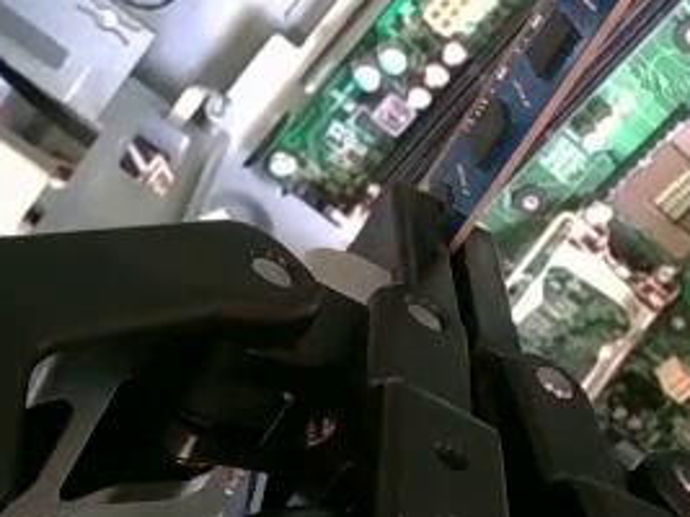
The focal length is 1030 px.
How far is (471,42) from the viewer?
31.7 centimetres

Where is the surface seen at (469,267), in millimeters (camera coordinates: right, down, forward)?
(18, 1, 145)

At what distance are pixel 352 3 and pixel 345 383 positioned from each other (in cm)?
23.7

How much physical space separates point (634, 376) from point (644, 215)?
0.220ft

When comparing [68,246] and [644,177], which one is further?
[644,177]

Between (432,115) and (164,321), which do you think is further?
(432,115)

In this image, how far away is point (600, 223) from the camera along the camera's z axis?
0.349 m

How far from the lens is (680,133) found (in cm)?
33.2

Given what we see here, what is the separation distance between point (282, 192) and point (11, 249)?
266 mm

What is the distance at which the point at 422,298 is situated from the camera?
126 mm

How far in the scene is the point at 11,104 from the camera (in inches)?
13.08

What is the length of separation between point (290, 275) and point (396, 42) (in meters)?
0.218

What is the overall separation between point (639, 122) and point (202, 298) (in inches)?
10.34

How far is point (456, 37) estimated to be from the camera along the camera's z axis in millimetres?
317

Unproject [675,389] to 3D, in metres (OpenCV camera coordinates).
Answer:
(0.124, 0.049, 0.376)

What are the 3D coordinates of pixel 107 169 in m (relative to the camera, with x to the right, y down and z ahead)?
(-0.064, -0.024, 0.281)

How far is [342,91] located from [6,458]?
27.0cm

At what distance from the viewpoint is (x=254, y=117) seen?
34.5 cm

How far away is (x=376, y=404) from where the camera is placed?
3.76 inches

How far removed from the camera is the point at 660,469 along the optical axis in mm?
115
